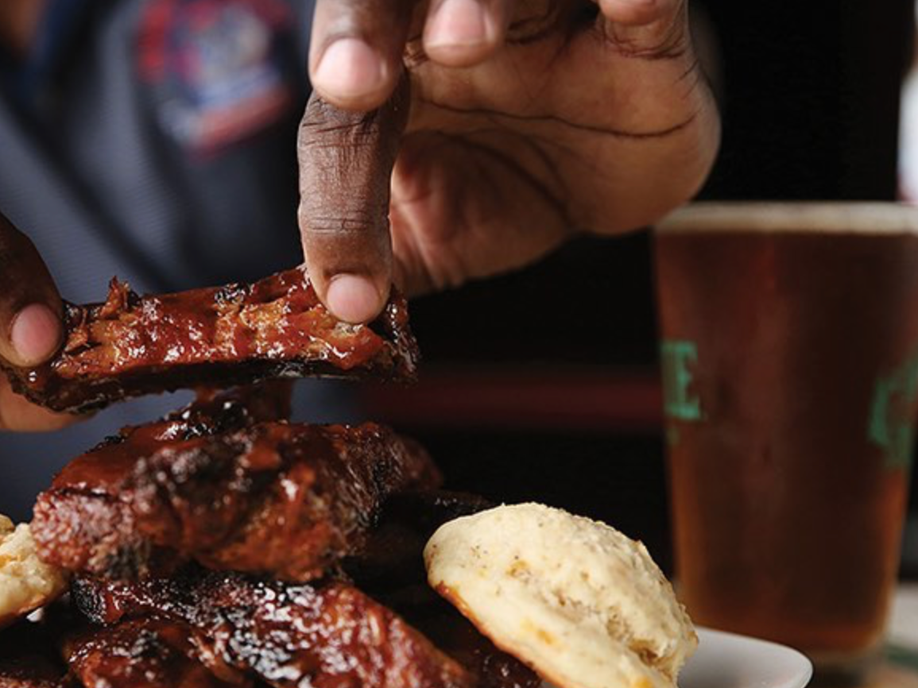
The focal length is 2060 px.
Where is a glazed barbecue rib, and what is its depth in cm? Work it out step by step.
Location: (214, 343)
Edge pixels: (6, 369), (406, 328)
Size in the image = √((406 - 6)² + (369 - 328)²) = 402 px
Physical size ≈ 9.8 cm
Depth = focal length × physical size / size in the image = 2060 × 9.8 / 402 = 50.2 cm
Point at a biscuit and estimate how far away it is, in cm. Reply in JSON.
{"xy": [571, 607], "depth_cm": 44.8}
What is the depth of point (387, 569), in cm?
47.5
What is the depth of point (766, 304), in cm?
59.6
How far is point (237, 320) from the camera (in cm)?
50.1
